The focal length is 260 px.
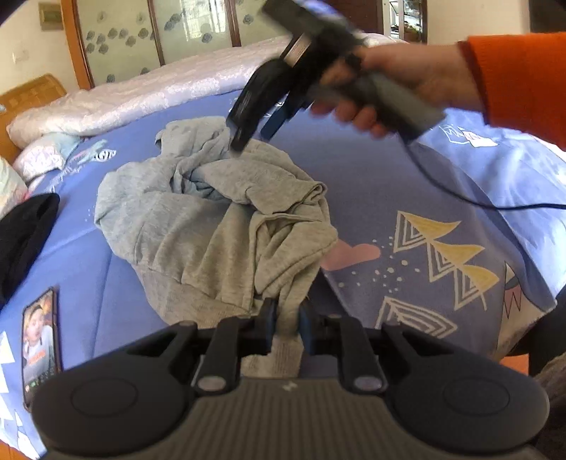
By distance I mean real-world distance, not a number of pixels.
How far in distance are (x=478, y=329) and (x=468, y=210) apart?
0.148 metres

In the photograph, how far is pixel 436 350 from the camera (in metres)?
0.071

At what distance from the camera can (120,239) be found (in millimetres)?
214

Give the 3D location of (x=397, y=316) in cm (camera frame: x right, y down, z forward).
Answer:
(7.7, 5.4, 17.4)

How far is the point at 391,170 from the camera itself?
31.7cm

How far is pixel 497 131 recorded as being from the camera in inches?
16.36

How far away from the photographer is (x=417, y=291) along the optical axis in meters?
0.186

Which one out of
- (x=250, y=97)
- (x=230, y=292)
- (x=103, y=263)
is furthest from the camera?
(x=103, y=263)

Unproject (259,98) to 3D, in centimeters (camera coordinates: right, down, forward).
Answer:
(-2.6, -12.6, 20.8)

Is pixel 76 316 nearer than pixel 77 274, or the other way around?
pixel 76 316

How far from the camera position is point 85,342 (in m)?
0.179

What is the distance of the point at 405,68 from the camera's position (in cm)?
16.6

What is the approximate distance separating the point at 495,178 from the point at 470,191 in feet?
0.269

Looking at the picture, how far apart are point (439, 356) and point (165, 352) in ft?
0.269

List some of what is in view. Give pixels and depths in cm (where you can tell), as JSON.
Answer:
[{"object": "orange sleeve", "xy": [520, 78]}, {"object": "black garment", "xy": [25, 233]}, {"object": "thin black cable", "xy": [460, 197]}, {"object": "crumpled grey cotton pants", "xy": [219, 219]}, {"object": "pink cloud", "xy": [353, 254], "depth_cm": 22.3}, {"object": "long pale pink quilt", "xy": [152, 95], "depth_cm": 73.2}]

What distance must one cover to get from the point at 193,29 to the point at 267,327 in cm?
259.4

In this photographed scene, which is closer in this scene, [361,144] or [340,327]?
[340,327]

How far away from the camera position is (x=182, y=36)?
1662 millimetres
